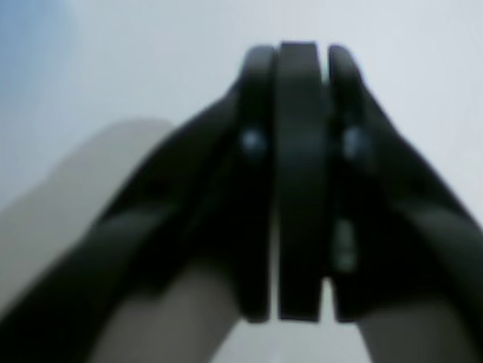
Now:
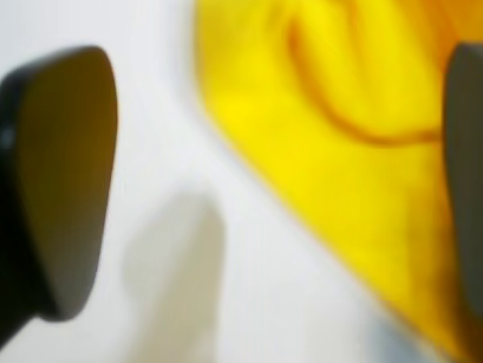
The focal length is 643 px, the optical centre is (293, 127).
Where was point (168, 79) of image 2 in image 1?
out of view
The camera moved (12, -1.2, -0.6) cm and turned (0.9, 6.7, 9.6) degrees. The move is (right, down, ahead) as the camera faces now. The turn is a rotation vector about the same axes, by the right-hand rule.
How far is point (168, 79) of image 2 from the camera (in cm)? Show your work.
Match in image 1: out of view, so can't triangulate
Estimated depth ≈ 20.8 cm
